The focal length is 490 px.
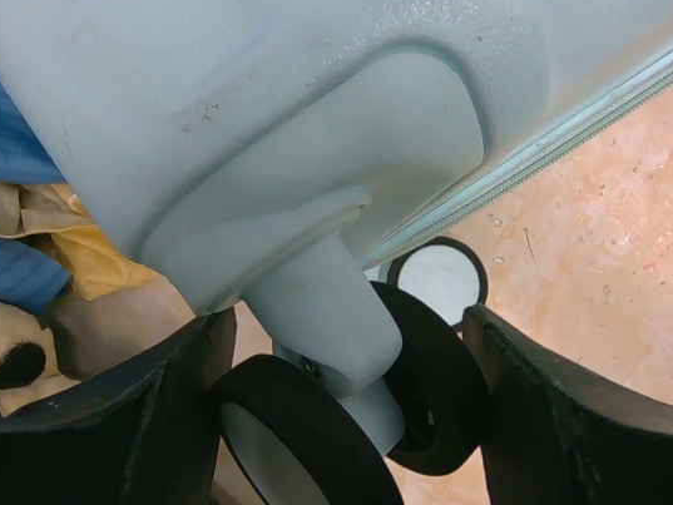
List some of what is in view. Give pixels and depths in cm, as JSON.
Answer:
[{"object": "caster wheel", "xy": [305, 454], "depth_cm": 9.6}]

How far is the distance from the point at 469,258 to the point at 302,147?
236 mm

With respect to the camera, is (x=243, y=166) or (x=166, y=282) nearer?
(x=243, y=166)

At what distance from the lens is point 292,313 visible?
102 millimetres

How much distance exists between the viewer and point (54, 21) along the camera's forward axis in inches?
3.30

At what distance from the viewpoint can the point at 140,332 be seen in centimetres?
33.7

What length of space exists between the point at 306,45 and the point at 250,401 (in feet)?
0.231

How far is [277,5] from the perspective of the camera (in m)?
0.078

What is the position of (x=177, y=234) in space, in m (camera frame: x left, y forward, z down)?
(0.030, 0.094, -0.003)

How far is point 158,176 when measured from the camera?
8.5 centimetres

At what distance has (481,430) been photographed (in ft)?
0.376

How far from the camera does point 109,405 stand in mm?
77

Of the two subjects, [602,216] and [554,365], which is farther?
[602,216]

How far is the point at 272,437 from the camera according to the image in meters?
0.100

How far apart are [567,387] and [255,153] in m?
0.067

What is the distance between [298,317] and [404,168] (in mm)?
37

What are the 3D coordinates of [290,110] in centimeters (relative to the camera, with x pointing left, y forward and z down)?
(0.8, 8.1, -2.3)

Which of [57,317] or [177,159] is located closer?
[177,159]
